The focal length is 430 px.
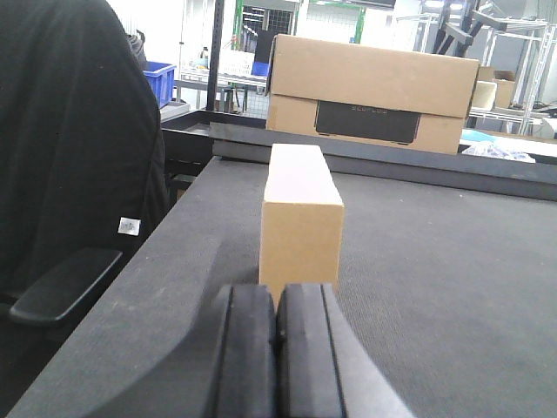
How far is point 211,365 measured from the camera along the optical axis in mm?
77

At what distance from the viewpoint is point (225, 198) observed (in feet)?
2.381

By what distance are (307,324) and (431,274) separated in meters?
0.484

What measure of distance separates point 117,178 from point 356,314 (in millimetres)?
575

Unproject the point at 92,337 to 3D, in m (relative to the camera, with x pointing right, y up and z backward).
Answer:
(-0.142, -0.118, -0.347)

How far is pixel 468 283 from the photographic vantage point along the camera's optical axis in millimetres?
518

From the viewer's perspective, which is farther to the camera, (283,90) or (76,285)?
(283,90)

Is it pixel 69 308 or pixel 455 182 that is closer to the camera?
pixel 69 308

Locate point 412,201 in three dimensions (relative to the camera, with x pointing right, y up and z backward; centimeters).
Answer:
(28.1, -2.1, -83.7)

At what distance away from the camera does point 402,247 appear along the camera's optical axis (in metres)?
0.599

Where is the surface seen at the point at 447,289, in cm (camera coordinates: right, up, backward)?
(20.7, -11.4, -49.6)

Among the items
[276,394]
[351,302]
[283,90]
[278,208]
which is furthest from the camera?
[283,90]

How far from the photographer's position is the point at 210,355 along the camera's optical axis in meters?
0.080

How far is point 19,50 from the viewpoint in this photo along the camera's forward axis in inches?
30.09

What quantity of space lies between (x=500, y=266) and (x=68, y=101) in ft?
2.482

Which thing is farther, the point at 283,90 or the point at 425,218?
the point at 283,90

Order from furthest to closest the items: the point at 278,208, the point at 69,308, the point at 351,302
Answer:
the point at 69,308
the point at 351,302
the point at 278,208

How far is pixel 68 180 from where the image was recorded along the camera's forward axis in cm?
79.4

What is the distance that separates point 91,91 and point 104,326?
1.864 ft

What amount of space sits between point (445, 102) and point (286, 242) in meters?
0.822

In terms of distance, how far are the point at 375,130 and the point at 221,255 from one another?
1.982 ft

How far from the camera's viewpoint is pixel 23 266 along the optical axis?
82.1cm

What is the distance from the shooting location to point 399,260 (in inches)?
21.96
